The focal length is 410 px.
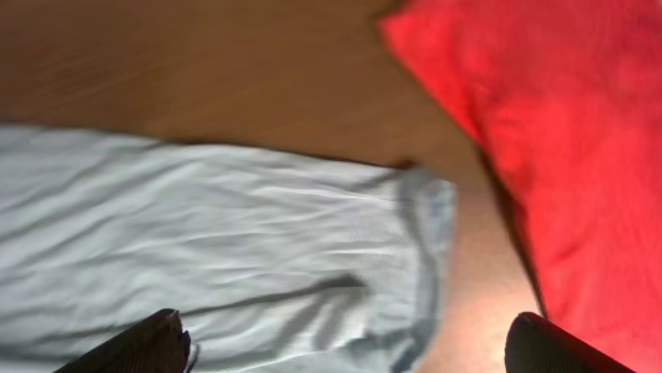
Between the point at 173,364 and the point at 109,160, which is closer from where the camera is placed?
the point at 173,364

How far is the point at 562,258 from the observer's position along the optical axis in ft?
0.982

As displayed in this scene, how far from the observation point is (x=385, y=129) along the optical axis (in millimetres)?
307

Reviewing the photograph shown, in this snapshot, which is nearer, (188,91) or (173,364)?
(173,364)

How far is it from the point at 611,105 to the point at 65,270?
42.6 cm

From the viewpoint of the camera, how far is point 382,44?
12.12 inches

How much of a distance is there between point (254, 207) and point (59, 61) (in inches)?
7.08

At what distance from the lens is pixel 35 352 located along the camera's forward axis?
0.974ft

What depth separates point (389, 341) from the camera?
30.3 cm

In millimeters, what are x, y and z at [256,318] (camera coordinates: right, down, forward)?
(-55, 97, 301)

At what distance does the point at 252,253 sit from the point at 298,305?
2.01 inches

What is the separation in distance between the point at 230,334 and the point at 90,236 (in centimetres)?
12.4

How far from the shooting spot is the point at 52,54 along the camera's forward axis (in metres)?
0.302

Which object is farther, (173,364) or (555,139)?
(555,139)

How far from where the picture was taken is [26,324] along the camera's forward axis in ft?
0.974

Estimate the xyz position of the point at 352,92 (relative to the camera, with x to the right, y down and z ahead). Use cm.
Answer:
(1.6, -7.1, 30.7)

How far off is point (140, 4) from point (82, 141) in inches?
4.34

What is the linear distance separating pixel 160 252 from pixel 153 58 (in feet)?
0.472

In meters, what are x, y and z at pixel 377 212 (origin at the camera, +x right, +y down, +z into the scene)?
(0.035, 0.020, 0.305)

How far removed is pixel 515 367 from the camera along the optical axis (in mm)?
90

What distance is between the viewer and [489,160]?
30.8cm
